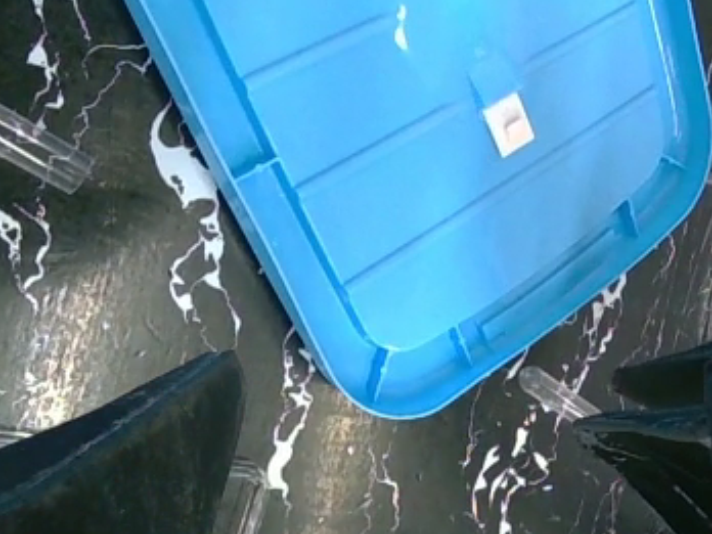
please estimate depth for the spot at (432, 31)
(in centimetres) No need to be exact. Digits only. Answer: 31
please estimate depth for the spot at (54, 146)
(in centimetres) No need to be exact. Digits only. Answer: 25
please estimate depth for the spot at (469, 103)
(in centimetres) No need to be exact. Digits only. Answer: 32
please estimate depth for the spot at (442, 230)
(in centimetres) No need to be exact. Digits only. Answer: 32
